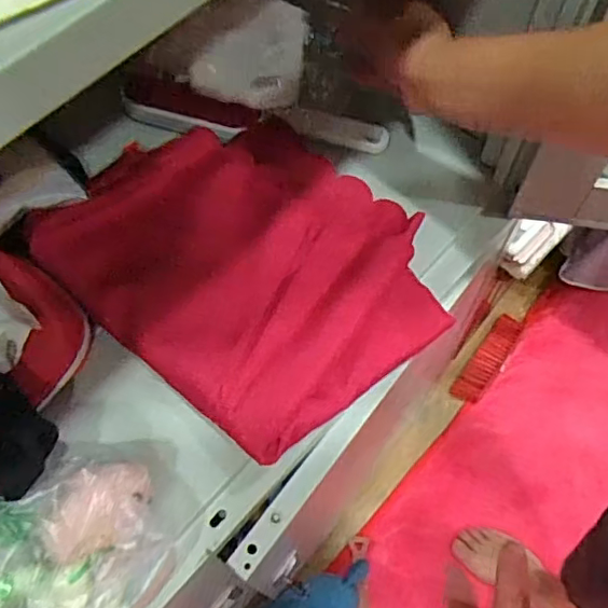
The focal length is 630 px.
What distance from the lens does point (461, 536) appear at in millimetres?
1120

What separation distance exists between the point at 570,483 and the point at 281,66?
0.987 metres

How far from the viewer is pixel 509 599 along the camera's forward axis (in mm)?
334

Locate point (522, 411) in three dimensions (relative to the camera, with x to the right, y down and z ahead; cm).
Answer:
(43.2, 21.2, 124.2)

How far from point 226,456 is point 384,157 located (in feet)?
1.011

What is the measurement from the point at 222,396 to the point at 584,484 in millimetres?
992

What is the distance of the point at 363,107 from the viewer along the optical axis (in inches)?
22.91

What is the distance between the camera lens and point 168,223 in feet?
1.710

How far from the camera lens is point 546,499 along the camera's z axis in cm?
117.4

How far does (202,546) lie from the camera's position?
17.58 inches

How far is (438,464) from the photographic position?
1.202 m

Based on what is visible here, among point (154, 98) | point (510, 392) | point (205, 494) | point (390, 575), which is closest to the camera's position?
point (205, 494)

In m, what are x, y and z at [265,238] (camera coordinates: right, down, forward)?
(-0.031, -0.054, 0.516)

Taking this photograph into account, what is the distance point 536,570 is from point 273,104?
919 mm

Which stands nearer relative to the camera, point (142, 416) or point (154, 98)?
point (142, 416)

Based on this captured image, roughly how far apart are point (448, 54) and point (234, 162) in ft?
0.663

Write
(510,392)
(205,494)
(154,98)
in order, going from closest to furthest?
(205,494) < (154,98) < (510,392)

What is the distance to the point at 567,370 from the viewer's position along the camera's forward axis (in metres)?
1.277

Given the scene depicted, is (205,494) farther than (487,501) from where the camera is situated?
No

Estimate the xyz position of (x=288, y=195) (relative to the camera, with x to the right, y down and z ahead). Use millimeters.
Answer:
(-13, -92, 535)

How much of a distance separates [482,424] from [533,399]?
12.0 centimetres

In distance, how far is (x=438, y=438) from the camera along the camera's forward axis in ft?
3.999

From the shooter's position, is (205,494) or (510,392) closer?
(205,494)
